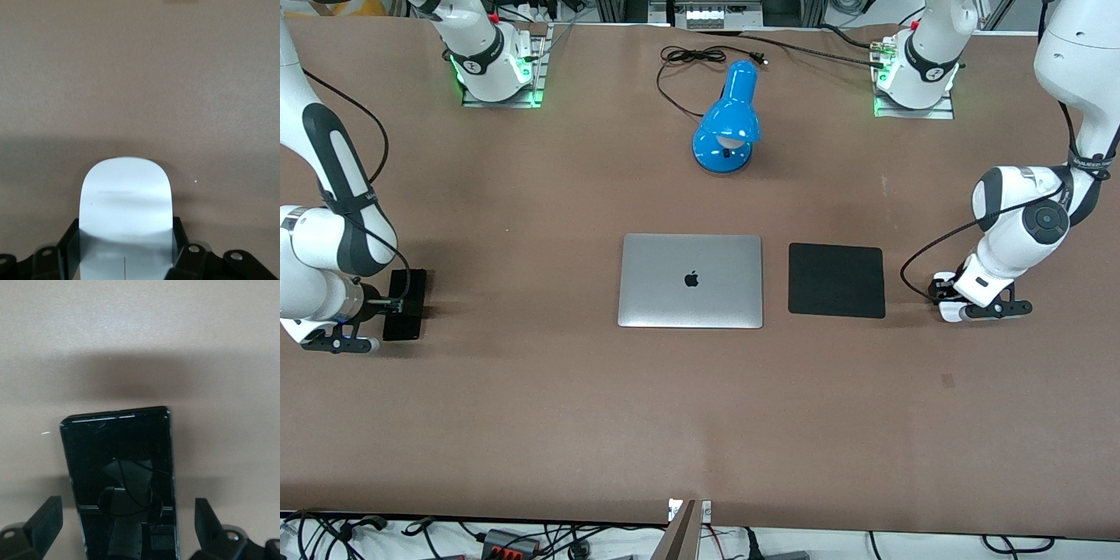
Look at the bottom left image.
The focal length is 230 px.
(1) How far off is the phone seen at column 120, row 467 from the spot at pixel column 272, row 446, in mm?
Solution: 107 mm
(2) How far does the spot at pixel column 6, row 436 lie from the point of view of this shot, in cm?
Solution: 15.4 cm
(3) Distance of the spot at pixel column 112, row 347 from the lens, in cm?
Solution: 13.8 cm
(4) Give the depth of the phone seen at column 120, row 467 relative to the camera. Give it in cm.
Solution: 14.8 cm
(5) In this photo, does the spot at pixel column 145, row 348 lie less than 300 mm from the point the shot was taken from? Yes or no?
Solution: Yes
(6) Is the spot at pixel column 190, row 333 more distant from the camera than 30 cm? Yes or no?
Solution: No
